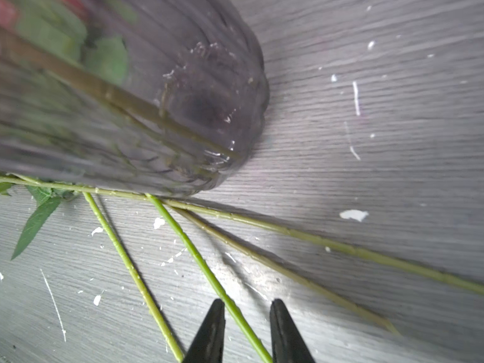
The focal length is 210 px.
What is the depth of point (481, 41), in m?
0.091
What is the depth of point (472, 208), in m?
0.093
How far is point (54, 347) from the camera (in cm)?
22.6
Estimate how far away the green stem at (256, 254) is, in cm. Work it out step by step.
Physical span ≈ 14.6 cm
Edge pixels: (174, 210), (397, 330)
Span in the image = sqrt((397 - 174)^2 + (330 - 210)^2) = 253 px
Depth = focal length * physical span / span in the image = 210 * 14.6 / 253 = 12.1 cm
